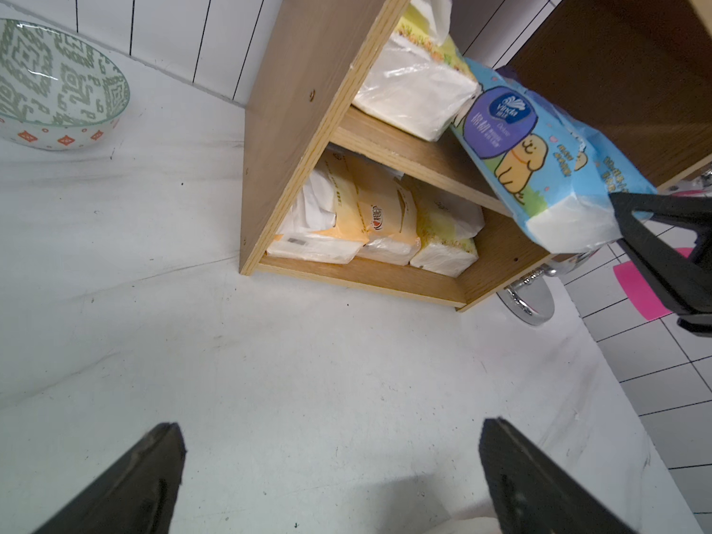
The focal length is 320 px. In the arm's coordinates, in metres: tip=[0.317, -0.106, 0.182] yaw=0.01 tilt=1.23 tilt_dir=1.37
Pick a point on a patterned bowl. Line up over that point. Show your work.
Patterned bowl: at (39, 85)
Going straight down, the gripper lands at: (191, 492)
Offset right in the image ≈ -0.207 m
Offset up in the image ≈ 0.272 m
Image right, in the arm's axes = (cos(yaw), sin(yaw)) = (cos(0.01), sin(0.01)) = (1.000, 0.010)
Image up, in the arm's axes = (-sin(yaw), cos(yaw)) = (-0.010, 1.000)
Move = offset right × image right + offset up × image up = -0.207 × (1.000, 0.010) + 0.272 × (-0.010, 1.000) = (-0.210, 0.270) m
Target = tip + move = (0.317, -0.106) + (-0.210, 0.270) = (0.107, 0.164) m
Distance to move = √((-0.210)² + 0.270²) = 0.342 m
Already lined up (within 0.02 m)? 0.342 ≥ 0.02, so no
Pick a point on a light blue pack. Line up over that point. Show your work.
Light blue pack: at (552, 166)
Going straight down, the gripper lands at: (191, 492)
Offset right in the image ≈ 0.124 m
Offset up in the image ≈ 0.137 m
Image right, in the arm's axes = (cos(yaw), sin(yaw)) = (cos(0.01), sin(0.01)) = (1.000, 0.010)
Image up, in the arm's axes = (-sin(yaw), cos(yaw)) = (-0.010, 1.000)
Move = offset right × image right + offset up × image up = 0.124 × (1.000, 0.010) + 0.137 × (-0.010, 1.000) = (0.123, 0.138) m
Target = tip + move = (0.317, -0.106) + (0.123, 0.138) = (0.440, 0.032) m
Distance to move = √(0.123² + 0.138²) = 0.185 m
Already lined up (within 0.02 m)? 0.185 ≥ 0.02, so no
